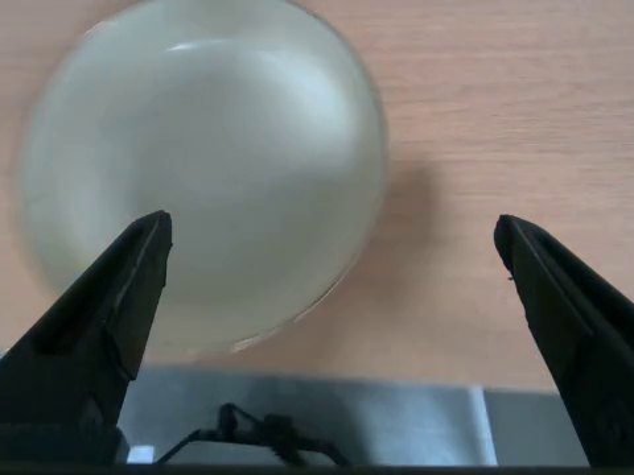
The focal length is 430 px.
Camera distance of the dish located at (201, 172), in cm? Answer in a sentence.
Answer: Measured from the camera, the dish located at (201, 172) is 18.7 centimetres away.
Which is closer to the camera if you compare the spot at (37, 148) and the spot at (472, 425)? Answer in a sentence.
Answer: Of the spot at (37, 148) and the spot at (472, 425), the one in front from the camera's view is the spot at (472, 425).
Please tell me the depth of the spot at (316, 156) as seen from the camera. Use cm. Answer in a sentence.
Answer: The scene depth at the spot at (316, 156) is 18.6 centimetres.
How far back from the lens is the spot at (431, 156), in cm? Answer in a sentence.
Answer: In this image, the depth of the spot at (431, 156) is roughly 18.2 centimetres.
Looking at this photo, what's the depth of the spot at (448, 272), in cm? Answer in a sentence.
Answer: In camera coordinates, the spot at (448, 272) has a depth of 17.0 centimetres.
